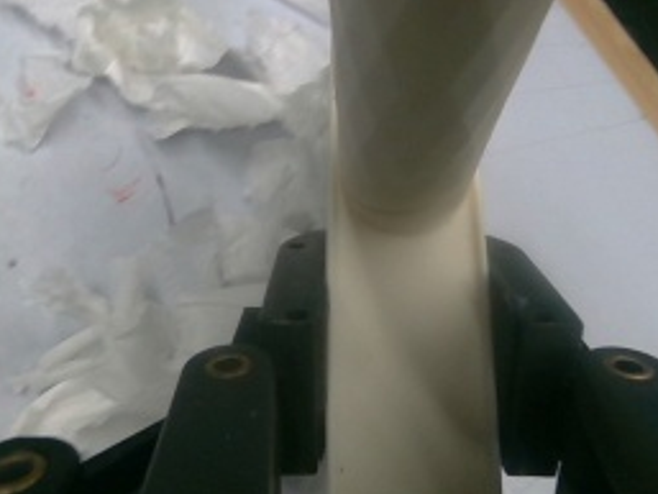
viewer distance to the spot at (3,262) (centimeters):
15.1
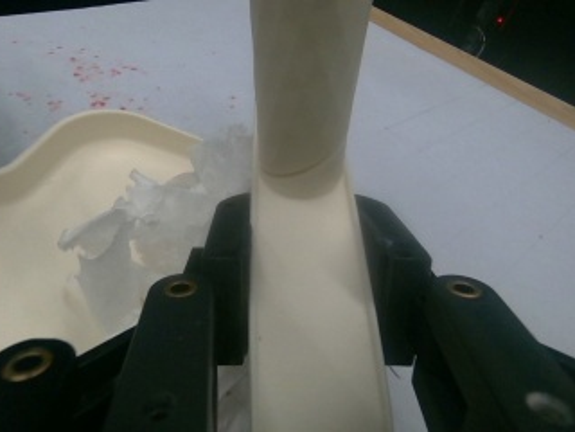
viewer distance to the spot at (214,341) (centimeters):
6.1
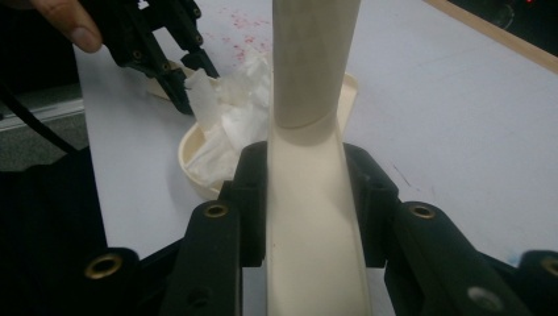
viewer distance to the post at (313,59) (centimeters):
8.2
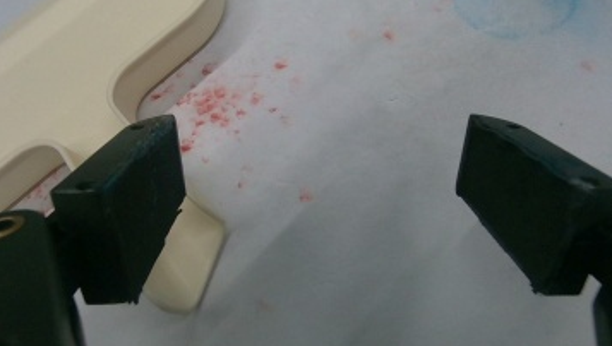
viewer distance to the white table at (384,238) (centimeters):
12.0
